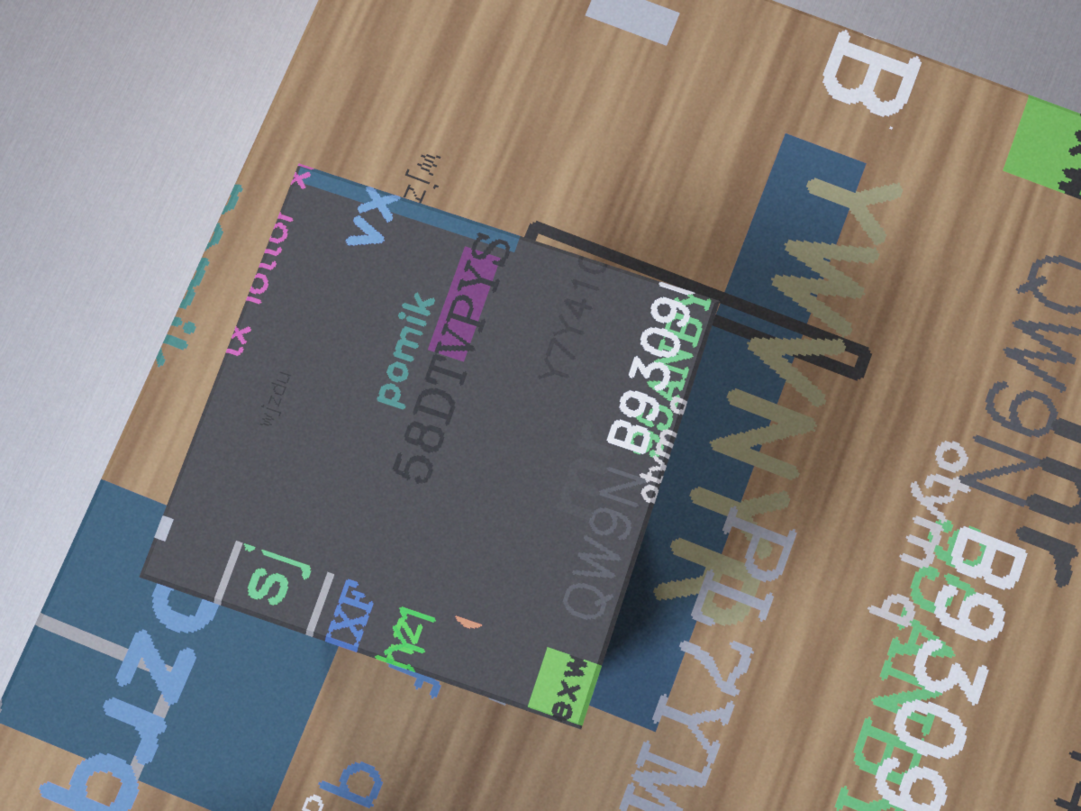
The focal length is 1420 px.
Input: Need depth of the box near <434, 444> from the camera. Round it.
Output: roughly 22 cm
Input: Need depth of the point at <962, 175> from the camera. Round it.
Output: roughly 43 cm
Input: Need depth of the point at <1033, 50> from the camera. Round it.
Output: roughly 132 cm
